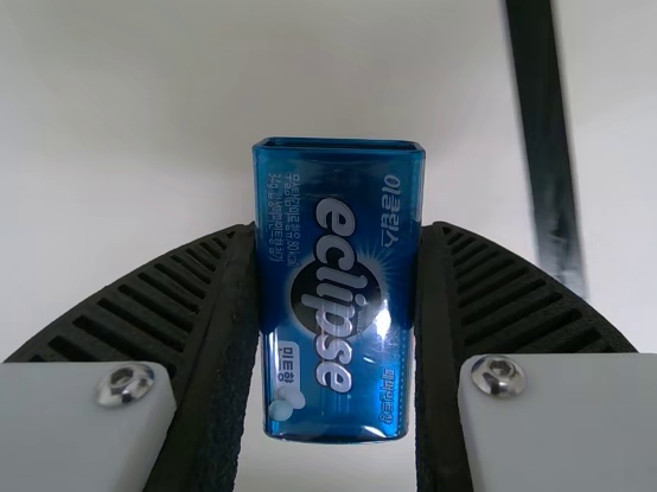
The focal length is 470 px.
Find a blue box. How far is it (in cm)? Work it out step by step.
Position in the image: (338, 403)
Opposite edges: (338, 139), (338, 442)
Size in pixels = 442 − 139 = 303 px
True size ≈ 7.3 cm
Distance from the camera = focal length × true size / size in pixels = 470 × 7.3 / 303 = 11.3 cm
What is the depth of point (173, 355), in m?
0.074
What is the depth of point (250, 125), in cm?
17.0
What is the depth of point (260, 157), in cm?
10.2
